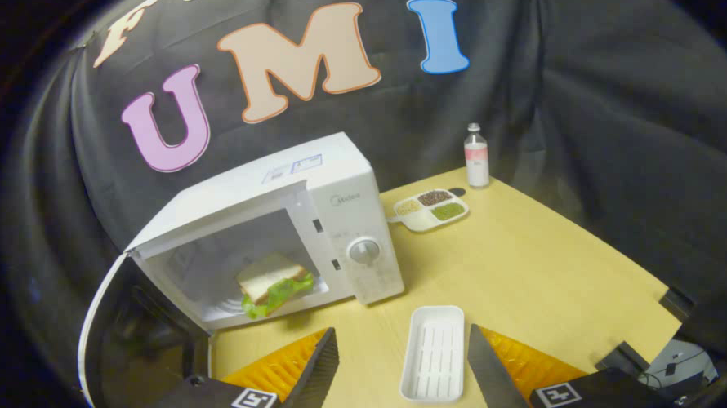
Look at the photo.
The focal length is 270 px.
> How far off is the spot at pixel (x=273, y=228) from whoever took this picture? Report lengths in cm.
64.6 centimeters.
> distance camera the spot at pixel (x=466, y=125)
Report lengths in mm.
744 millimeters.
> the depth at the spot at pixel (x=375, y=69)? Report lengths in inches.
24.1 inches.
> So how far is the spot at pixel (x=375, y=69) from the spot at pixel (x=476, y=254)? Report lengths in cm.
56.8 centimeters.
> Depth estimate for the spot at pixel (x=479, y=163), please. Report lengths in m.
0.626 meters.
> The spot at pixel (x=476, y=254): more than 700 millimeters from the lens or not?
No.
